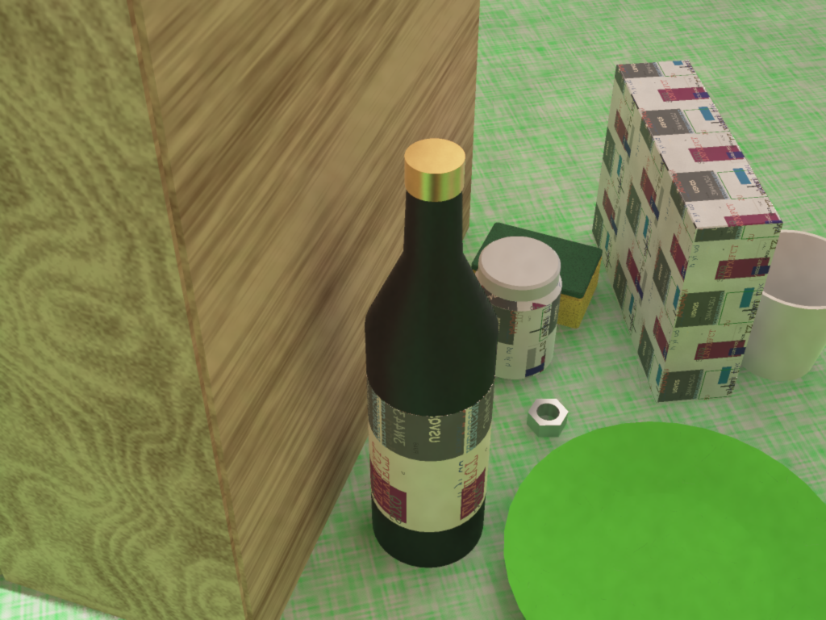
Input: Camera-wise, the jar near (522, 303) or the bottle near (430, 374), which is closer?
Output: bottle
Input: Tell me how far into the scene the box near (681, 231) sits, measured from the camera. (Unit: millimeters) A rough figure will do. Leave out the unit.
Output: 736
Input: Which of these is closer to the viewer: the spot at pixel (437, 252) or the spot at pixel (609, 522)?
Output: spot at pixel (437, 252)
Input: What's the distance to the cup near (785, 324) from the camera position, in millimeters? A rough figure will do. Leave out the unit.
Output: 791
